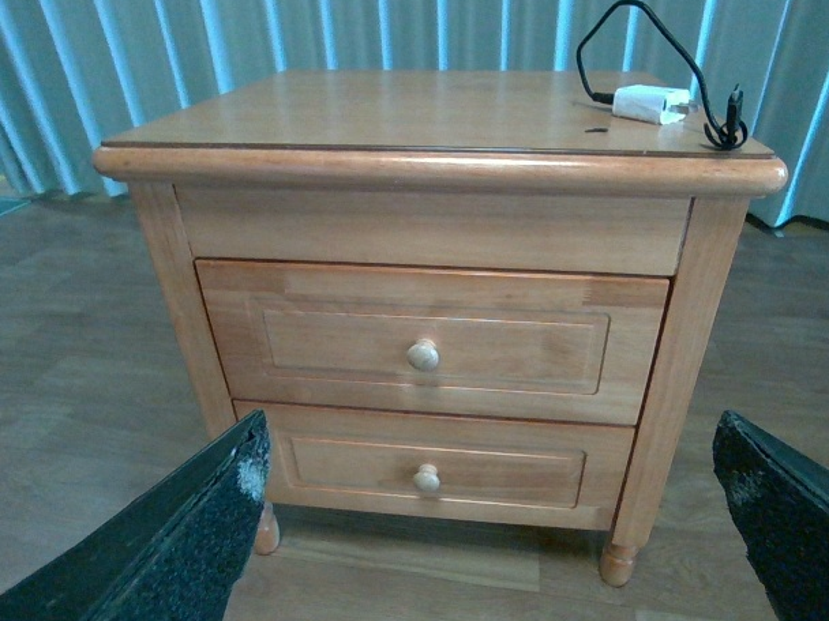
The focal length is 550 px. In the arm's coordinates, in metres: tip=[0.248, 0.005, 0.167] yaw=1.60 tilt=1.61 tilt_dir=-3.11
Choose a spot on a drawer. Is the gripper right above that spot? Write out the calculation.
Drawer: pixel (522, 343)
Spot straight below the gripper: below the image
Gap right in the image ≈ 0.056 m
Gap up in the image ≈ 0.296 m
Image right, in the arm's axes = (cos(yaw), sin(yaw)) = (cos(1.60), sin(1.60)) = (-0.029, 1.000)
Image up, in the arm's axes = (-sin(yaw), cos(yaw)) = (-1.000, -0.029)
Move = gap right * image right + gap up * image up = 0.056 * (-0.029, 1.000) + 0.296 * (-1.000, -0.029) = (-0.298, 0.047) m
Goal = tip + move = (0.248, 0.005) + (-0.298, 0.047) = (-0.050, 0.052) m
Length of the move = sqrt((-0.298)^2 + 0.047^2) = 0.302 m
Lined up (within 0.02 m)? 0.302 >= 0.02, so no
